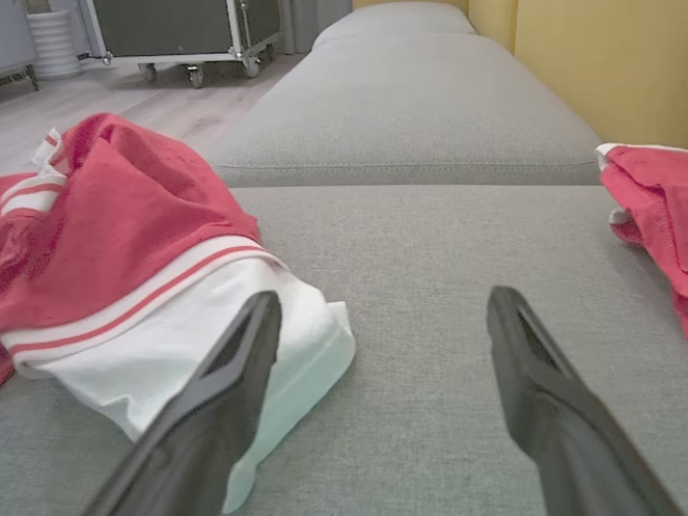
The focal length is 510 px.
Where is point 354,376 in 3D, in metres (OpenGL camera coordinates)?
(0.005, -0.054, -0.234)

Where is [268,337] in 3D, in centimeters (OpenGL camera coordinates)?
(-1.4, -1.5, -9.8)

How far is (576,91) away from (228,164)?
0.606 m

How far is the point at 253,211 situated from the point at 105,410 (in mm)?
226

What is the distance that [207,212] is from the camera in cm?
25.9

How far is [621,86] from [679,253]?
1.695ft

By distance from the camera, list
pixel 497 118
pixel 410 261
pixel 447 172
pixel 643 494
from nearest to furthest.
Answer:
pixel 643 494 < pixel 410 261 < pixel 447 172 < pixel 497 118

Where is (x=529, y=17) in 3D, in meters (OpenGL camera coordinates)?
(0.468, 0.607, -1.260)

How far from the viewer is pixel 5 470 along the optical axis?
0.207 metres

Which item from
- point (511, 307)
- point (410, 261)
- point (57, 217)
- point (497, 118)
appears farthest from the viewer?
point (497, 118)

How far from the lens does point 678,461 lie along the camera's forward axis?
188mm

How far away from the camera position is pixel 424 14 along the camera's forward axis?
199.1 centimetres

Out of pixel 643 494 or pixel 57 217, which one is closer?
pixel 643 494

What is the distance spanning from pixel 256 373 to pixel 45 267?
172 millimetres

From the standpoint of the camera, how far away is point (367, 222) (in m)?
0.372

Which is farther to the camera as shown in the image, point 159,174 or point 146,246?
point 159,174

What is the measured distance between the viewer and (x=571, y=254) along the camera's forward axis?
318mm

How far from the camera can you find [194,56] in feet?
8.476

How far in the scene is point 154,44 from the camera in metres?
2.573

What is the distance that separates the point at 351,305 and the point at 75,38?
12.154 ft

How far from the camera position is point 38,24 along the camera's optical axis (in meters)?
2.898

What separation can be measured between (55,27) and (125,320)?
134.15 inches

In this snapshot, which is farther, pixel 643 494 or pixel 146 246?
pixel 146 246
